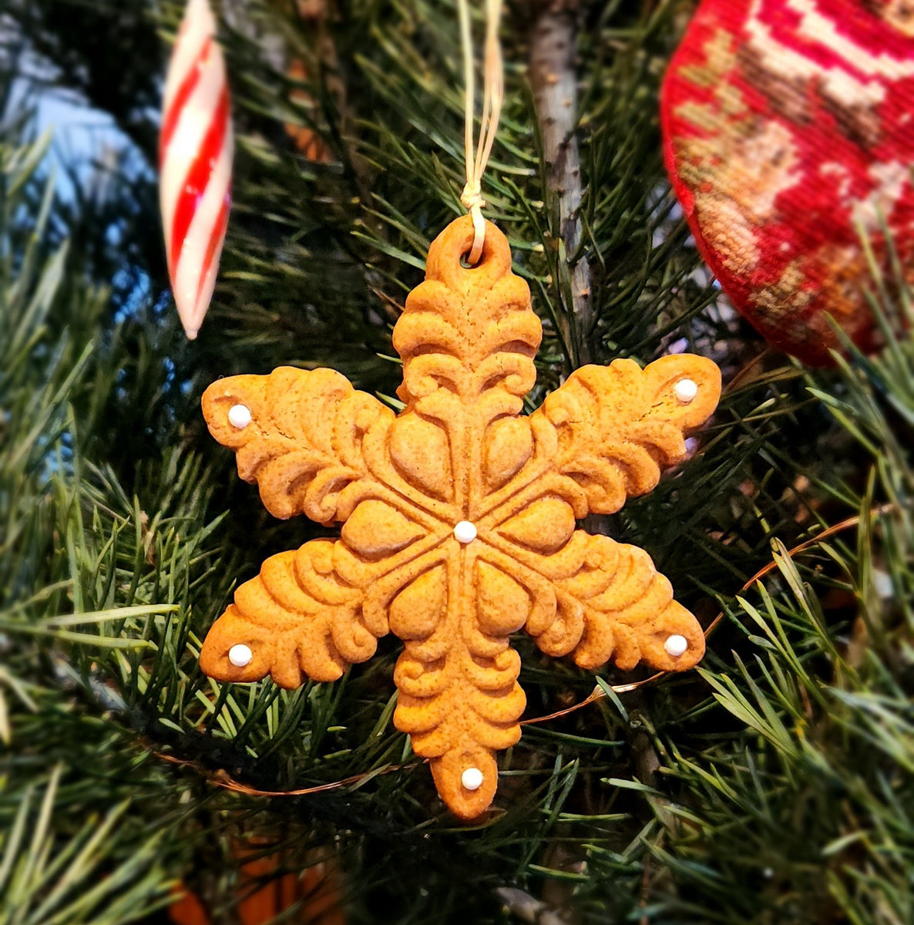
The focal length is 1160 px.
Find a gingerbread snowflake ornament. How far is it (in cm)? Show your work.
Position in the image: (459, 517)
Opposite edges: (334, 679), (621, 360)
Apparent size = sqrt((621 - 334)**2 + (679 - 360)**2) = 429 px
True size ~ 7.1 cm
Distance from the camera = focal length * true size / apparent size = 1160 * 7.1 / 429 = 19.2 cm
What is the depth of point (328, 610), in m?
0.188
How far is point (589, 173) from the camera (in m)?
0.205
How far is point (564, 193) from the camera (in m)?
0.205
